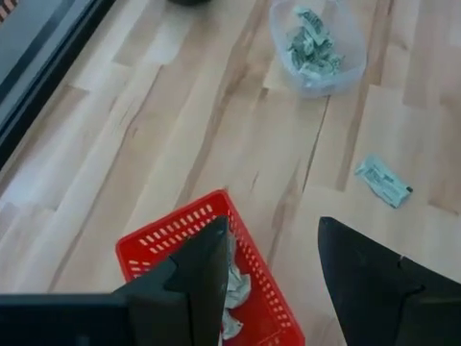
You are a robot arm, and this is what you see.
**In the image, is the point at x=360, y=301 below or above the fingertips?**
Below

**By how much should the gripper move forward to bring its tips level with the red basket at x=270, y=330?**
Approximately 130 mm

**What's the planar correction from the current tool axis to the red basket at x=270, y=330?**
Right by 12 mm, then down by 183 mm

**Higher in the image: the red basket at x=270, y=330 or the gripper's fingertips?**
The gripper's fingertips

